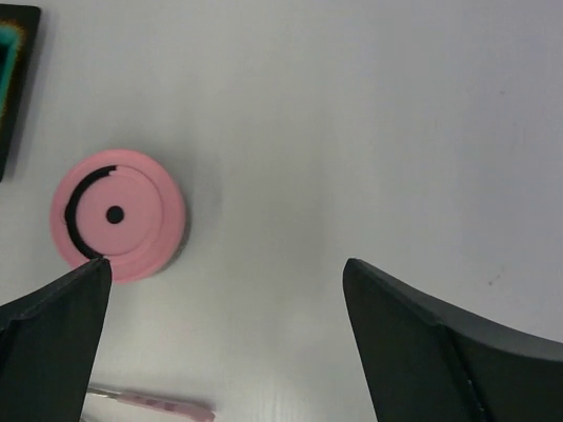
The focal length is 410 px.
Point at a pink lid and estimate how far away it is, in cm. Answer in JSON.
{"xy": [117, 206], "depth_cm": 37.3}
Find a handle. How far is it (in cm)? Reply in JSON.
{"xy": [189, 410], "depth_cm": 40.6}
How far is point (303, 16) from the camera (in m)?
0.459
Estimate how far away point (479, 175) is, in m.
0.418
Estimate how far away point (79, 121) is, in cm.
46.7
